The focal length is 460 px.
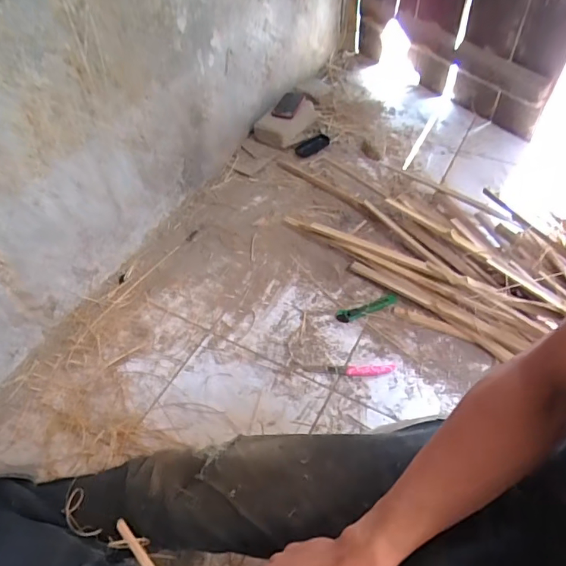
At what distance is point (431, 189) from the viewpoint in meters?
1.247

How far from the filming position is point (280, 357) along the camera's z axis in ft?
3.188

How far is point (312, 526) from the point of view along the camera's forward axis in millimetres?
511

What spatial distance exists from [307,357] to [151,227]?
540mm

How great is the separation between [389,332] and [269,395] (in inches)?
11.55

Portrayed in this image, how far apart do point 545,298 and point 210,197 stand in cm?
86.5

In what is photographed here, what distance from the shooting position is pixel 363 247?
1110mm

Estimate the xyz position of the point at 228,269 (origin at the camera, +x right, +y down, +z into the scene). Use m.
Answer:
(-0.134, -0.033, 1.125)

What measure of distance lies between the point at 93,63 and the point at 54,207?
287 mm

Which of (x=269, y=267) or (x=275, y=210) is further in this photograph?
(x=275, y=210)

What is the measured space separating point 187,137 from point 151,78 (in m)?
0.194

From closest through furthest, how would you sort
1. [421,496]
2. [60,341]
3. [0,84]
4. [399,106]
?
1. [421,496]
2. [0,84]
3. [60,341]
4. [399,106]

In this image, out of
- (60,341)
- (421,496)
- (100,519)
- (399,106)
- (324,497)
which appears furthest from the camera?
(399,106)

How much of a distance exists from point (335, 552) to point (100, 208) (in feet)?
2.795

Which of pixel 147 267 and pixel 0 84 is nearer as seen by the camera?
pixel 0 84

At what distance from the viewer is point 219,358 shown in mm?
974

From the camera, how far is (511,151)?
1.376 metres

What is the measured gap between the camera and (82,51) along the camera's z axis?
2.827 ft

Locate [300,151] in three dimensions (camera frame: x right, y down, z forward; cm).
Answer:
(5.3, -39.7, 139.7)

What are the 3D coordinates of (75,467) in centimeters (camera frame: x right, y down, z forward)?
(-37.3, 33.1, 83.2)

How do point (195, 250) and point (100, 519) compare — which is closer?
point (100, 519)

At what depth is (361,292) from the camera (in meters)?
1.060

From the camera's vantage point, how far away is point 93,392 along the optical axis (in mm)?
930
